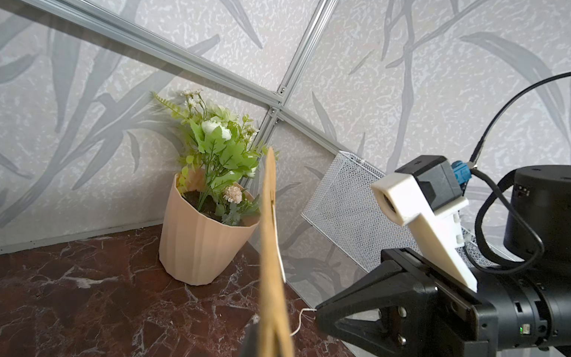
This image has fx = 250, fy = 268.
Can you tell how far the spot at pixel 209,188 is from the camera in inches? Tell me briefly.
Looks like 20.6 inches.
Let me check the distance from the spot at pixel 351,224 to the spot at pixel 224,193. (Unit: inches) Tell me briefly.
Around 12.3 inches.
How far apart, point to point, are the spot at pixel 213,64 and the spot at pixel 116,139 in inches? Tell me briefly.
About 9.4 inches apart.
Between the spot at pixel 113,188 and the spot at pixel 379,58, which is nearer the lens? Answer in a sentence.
That's the spot at pixel 113,188.
